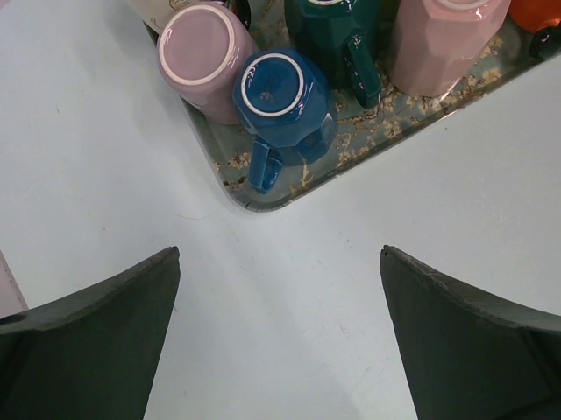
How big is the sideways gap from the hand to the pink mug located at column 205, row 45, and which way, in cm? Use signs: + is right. -6.4
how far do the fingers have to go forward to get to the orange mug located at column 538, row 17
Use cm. 23.8
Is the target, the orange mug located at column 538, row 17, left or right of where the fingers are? right
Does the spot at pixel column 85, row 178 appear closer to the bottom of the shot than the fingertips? nope
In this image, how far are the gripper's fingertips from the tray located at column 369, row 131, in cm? 23.4
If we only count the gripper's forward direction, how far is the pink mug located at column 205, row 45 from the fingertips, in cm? 21.3
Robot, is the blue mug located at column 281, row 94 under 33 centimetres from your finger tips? yep
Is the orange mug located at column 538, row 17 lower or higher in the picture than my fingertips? higher
